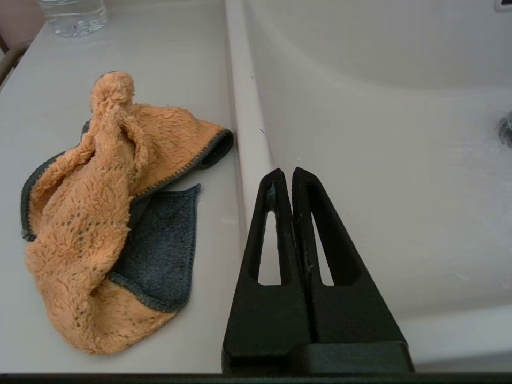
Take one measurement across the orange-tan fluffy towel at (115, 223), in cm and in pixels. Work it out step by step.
Actual size: about 14.9 cm
Edges: (56, 329), (181, 108)
Size in the image = sqrt((181 - 56)^2 + (329 - 108)^2) = 254 px
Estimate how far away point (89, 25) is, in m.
0.402
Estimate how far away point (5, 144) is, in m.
0.283
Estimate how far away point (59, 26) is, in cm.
39.6
